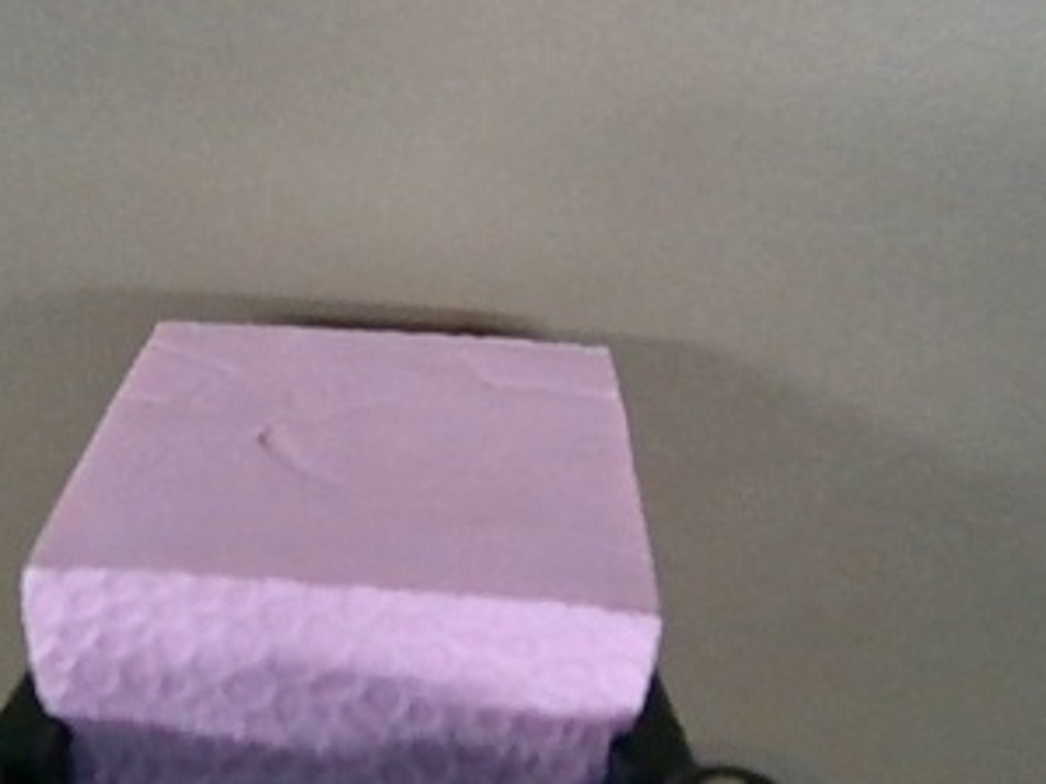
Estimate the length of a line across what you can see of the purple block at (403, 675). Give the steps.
Physical span ≈ 5.7 cm
Edge pixels: (36, 675), (648, 675)
Span in the image = 648 − 36 = 612 px
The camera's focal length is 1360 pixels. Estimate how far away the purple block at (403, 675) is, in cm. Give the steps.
Depth = focal length × physical span ÷ span in the image = 1360 × 5.7 ÷ 612 = 12.7 cm
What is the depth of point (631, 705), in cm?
12.9
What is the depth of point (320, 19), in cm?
19.1
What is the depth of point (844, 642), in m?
0.208
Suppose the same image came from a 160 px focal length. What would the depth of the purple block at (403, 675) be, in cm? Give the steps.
Depth = focal length × physical span ÷ span in the image = 160 × 5.7 ÷ 612 = 1.5 cm
